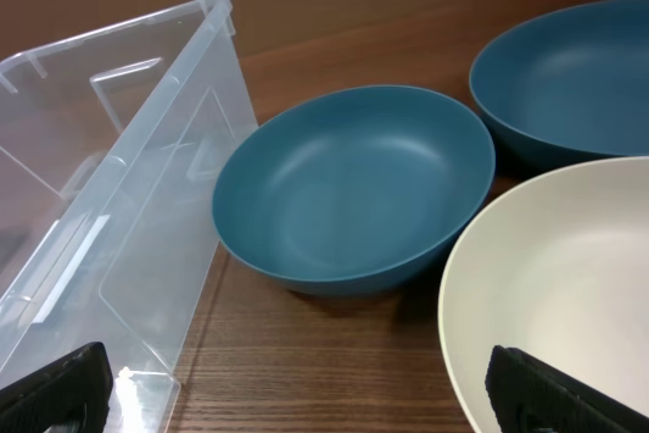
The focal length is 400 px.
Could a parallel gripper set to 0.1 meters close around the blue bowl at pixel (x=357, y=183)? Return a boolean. False
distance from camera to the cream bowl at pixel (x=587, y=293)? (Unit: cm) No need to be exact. 22 centimeters.
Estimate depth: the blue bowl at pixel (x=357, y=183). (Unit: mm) 336 millimeters.
